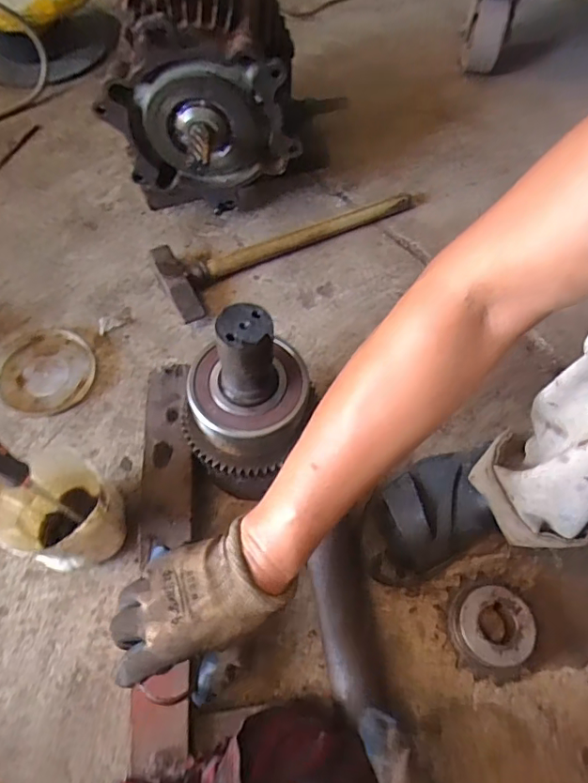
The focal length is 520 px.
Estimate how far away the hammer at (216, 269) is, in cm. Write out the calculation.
Edges: (151, 257), (421, 201)
Actual size across the view ≈ 39.1 cm
Apparent size = √((421 - 151)² + (257 - 201)²) = 276 px
Depth = focal length × actual size / apparent size = 520 × 39.1 / 276 = 73.7 cm
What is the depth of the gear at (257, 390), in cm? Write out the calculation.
Edges: (272, 320), (198, 461)
Actual size across the view ≈ 13.8 cm
Apparent size = √((272 - 198)² + (461 - 320)²) = 159 px
Depth = focal length × actual size / apparent size = 520 × 13.8 / 159 = 45.1 cm
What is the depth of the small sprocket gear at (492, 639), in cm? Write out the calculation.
Edges: (495, 584), (495, 681)
Actual size across the view ≈ 9.5 cm
Apparent size = 681 - 584 = 97 px
Depth = focal length × actual size / apparent size = 520 × 9.5 / 97 = 50.9 cm
